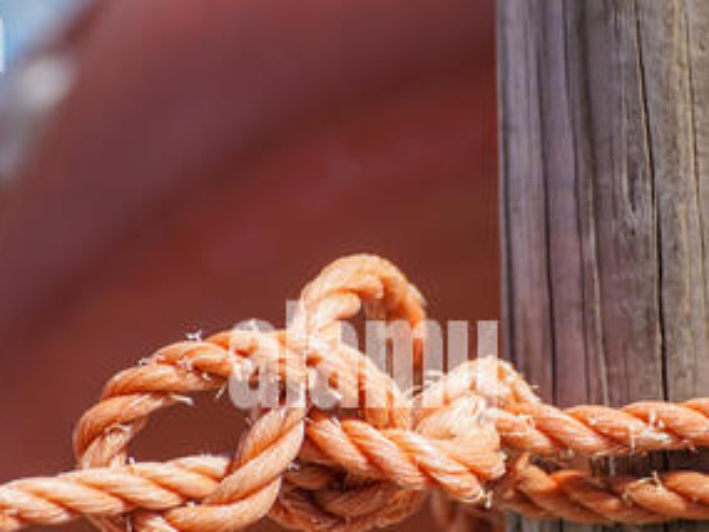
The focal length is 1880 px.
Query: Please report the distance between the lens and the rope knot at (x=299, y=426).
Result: Somewhere near 55.4 cm.
